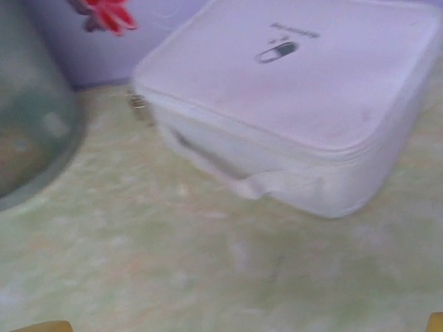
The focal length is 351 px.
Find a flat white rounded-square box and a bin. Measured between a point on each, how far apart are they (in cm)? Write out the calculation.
Flat white rounded-square box: pixel (303, 98), depth ≈ 28.5 cm
Bin: pixel (2, 134), depth ≈ 33.8 cm
Difference across the image ≈ 28.4 cm
Depth difference = 33.8 − 28.5 = 5.3 cm
Straight-line distance = √(difference across the image² + depth difference²) = √(28.4² + 5.3²) = 28.9 cm
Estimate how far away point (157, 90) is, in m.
0.323
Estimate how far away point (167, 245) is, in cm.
33.6
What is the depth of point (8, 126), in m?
0.338
